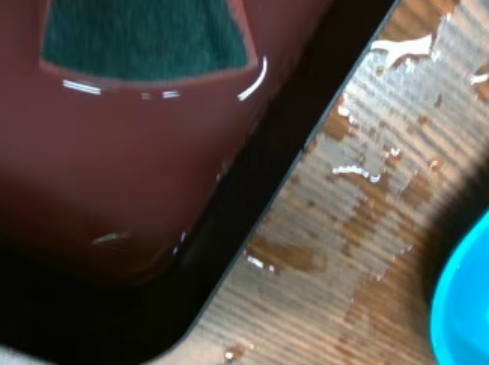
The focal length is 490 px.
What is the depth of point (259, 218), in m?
0.12
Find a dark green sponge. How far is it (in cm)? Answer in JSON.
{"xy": [145, 18], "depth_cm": 10.9}
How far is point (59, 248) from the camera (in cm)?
15.0
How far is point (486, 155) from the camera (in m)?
0.18
